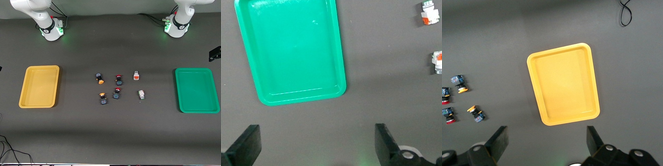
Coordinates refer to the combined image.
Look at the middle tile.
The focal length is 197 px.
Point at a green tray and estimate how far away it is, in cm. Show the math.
Pixel: (291, 43)
Opposite edges: (245, 51), (340, 36)
Apparent size = √((340 − 245)² + (51 − 36)²) = 96 px
Physical size ≈ 26.6 cm
Depth = focal length × physical size ÷ apparent size = 197 × 26.6 ÷ 96 = 54.6 cm
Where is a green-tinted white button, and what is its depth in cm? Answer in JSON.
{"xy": [429, 13], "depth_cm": 51.7}
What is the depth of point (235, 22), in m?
0.55
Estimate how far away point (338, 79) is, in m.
0.58
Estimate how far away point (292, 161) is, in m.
0.68
